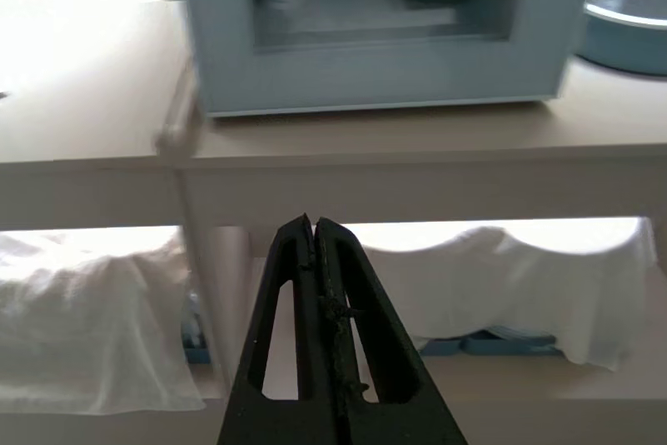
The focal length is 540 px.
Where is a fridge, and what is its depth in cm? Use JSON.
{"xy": [382, 38], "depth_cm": 54.3}
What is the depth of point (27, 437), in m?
1.074
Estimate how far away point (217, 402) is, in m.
0.945
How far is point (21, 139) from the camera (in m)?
0.621
